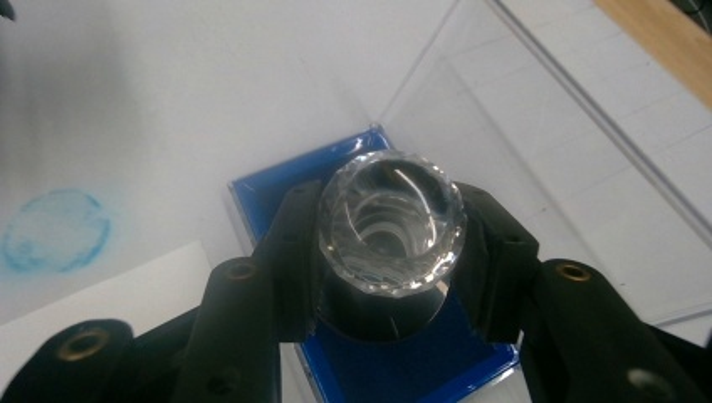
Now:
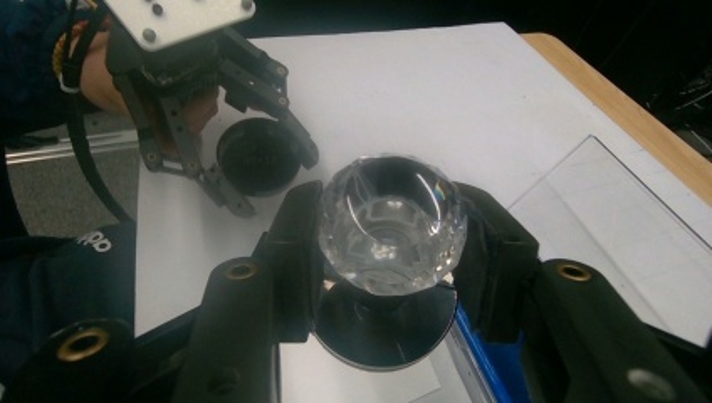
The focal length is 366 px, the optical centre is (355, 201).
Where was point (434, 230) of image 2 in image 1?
moved
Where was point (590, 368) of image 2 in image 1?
on the gripper
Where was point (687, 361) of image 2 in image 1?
on the gripper
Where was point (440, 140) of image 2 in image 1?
[303, 27]
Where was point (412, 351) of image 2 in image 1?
moved
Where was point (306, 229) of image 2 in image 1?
on the gripper
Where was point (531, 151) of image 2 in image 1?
[436, 29]
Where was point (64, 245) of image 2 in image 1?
out of view
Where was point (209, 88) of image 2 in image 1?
out of view
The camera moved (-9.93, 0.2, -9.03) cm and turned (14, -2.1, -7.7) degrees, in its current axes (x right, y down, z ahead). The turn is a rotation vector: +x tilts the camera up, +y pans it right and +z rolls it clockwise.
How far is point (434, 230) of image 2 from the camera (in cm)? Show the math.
Same point in image 1: it moved, so can't triangulate
Depth by eye ≈ 8.5 cm
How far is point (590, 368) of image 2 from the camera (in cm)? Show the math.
Same point in image 1: it moves with the camera, so can't triangulate
Depth by eye ≈ 5.0 cm
